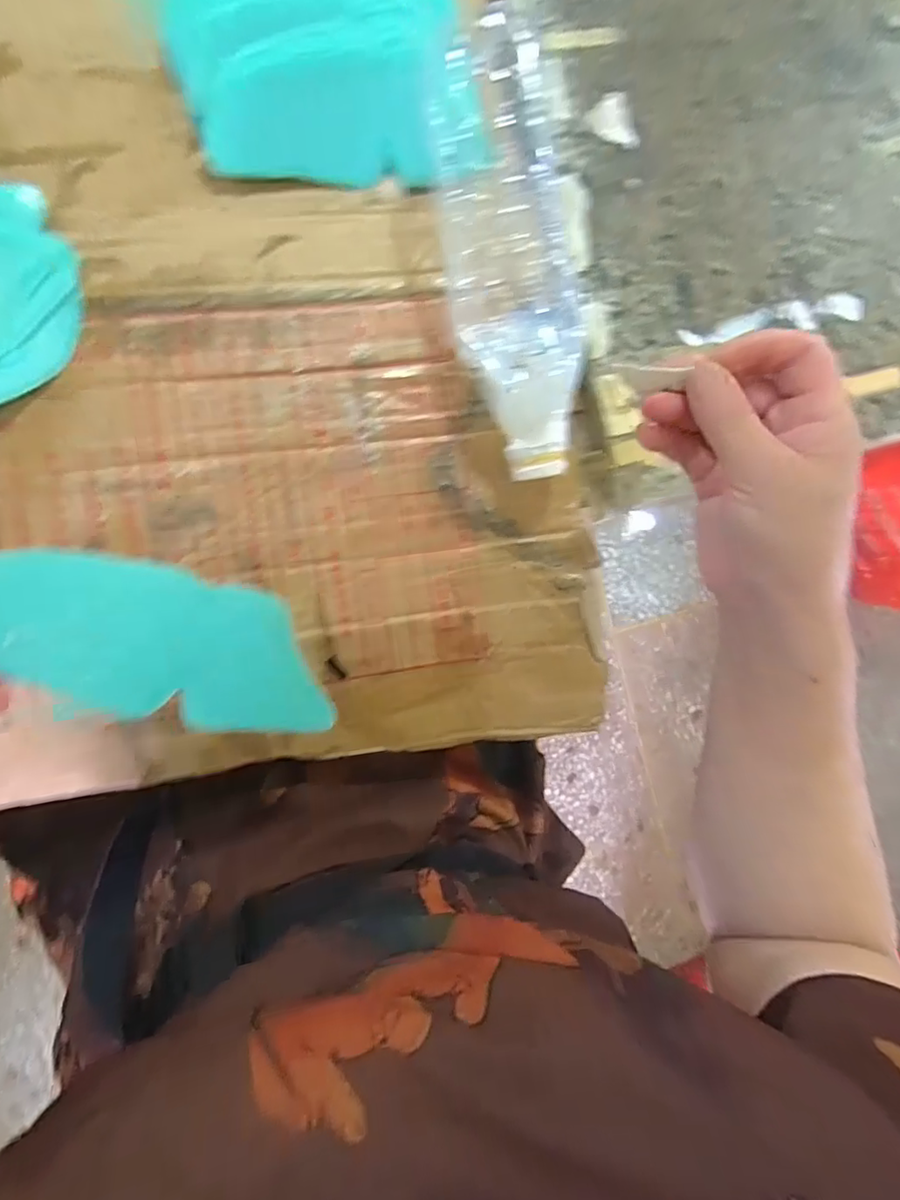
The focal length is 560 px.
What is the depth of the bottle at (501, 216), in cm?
31.5
